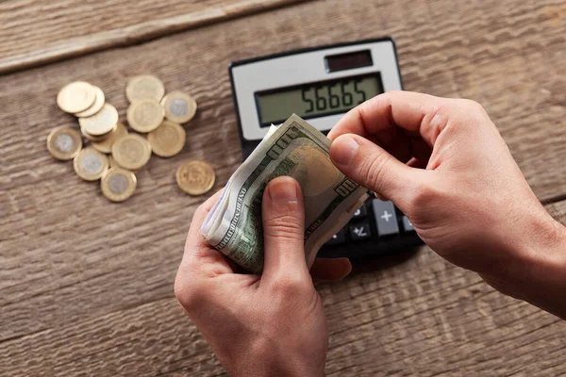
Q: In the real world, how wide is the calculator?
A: That'd be about 10.9 centimetres.
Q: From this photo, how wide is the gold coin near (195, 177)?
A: 2.4 centimetres wide.
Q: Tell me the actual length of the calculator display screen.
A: 8.0 centimetres or so.
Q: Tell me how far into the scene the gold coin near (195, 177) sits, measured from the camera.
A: About 54.9 centimetres from the camera.
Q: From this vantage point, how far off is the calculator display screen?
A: It's roughly 55.5 centimetres from the lens.
